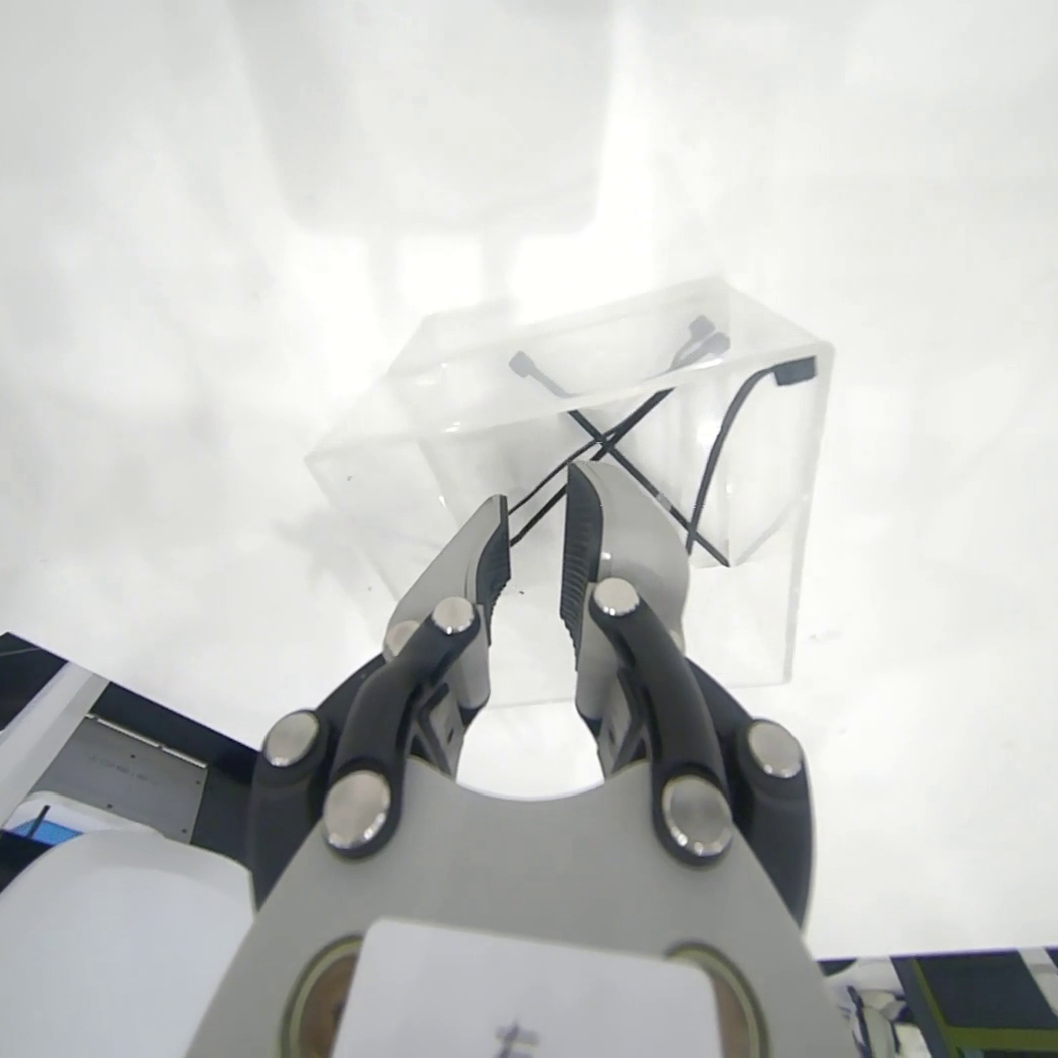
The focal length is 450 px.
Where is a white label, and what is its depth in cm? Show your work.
Position in the image: (432, 990)
Opposite edges: (351, 988), (712, 988)
Size in the image = 712 - 351 = 361 px
Real size ≈ 3.5 cm
Depth = focal length · real size / size in the image = 450 · 3.5 / 361 = 4.4 cm
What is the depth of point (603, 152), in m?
0.09
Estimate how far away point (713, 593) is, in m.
0.16
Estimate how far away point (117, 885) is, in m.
0.25
